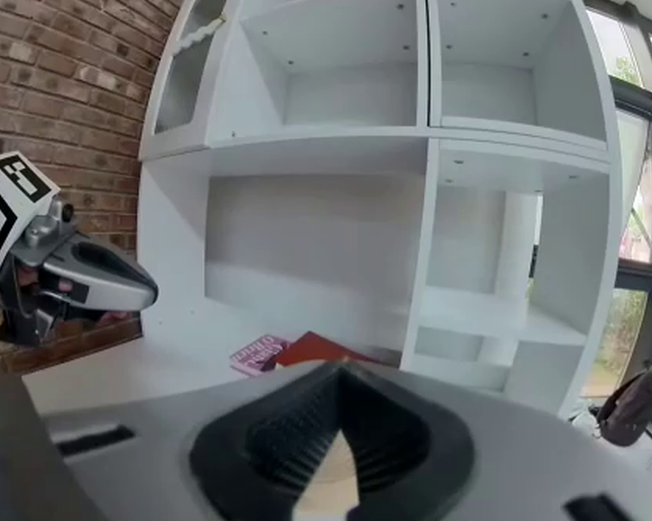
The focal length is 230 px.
Which lies at the greater depth: the point at column 381, row 94 or the point at column 283, row 342? -> point at column 283, row 342
Which lies at the greater depth: the point at column 437, row 256 or the point at column 265, row 289? -> point at column 265, row 289
Can you tell how far the point at column 495, row 242 is from the camera? Use cm. -> 51.5
From where this photo was taken, how far away is the point at column 389, row 259? Use cm. -> 64.1
I want to know how far the point at column 301, row 42 is from the camera. Use cm. -> 44.9
Please estimate how far the point at column 437, row 256 lies from the point at column 301, row 42. Use cm. -> 65.5
What is the Euclidean distance between the point at column 389, row 259 and the point at column 283, row 342? Use cm. -> 37.8
